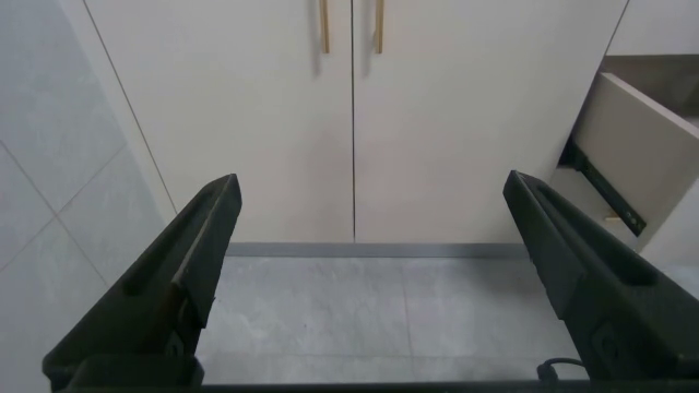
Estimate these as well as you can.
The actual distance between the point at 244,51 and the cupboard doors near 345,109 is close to 19.6 centimetres.
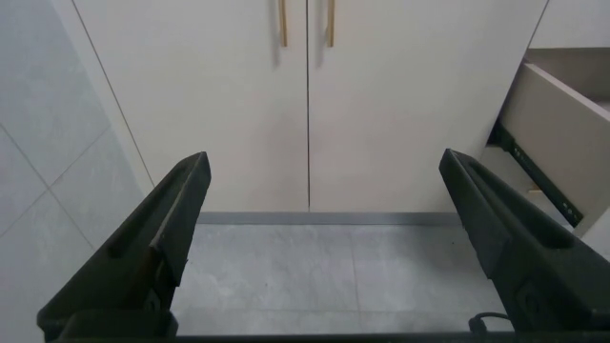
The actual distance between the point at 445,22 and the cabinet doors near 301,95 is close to 29.6 centimetres.
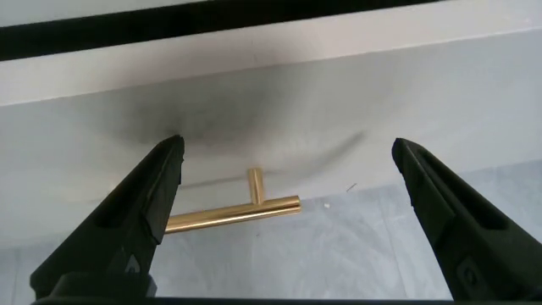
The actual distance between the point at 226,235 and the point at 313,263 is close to 8.4 centimetres.
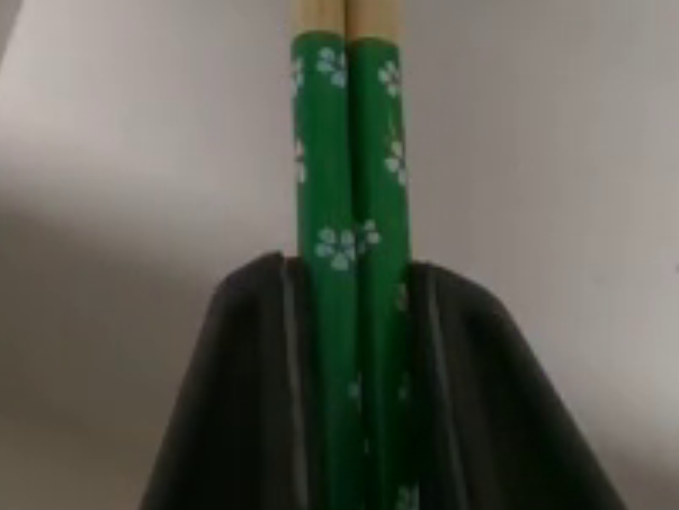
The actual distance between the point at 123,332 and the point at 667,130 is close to 17.3 centimetres.
